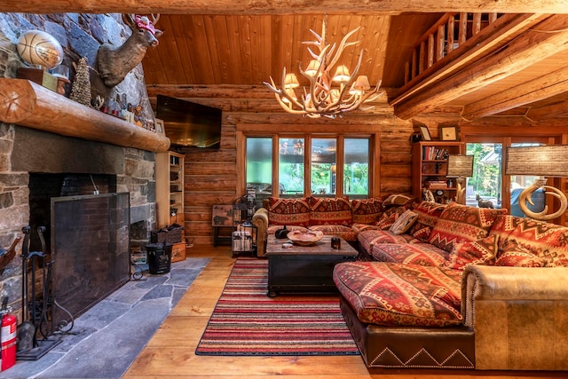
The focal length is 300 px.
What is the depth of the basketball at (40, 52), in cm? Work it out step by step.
Endpoints: (16, 49), (63, 49)
Actual size ≈ 32.0 cm
Size in the image = 63 − 16 = 47 px
Depth = focal length × actual size / size in the image = 300 × 32.0 / 47 = 204.3 cm
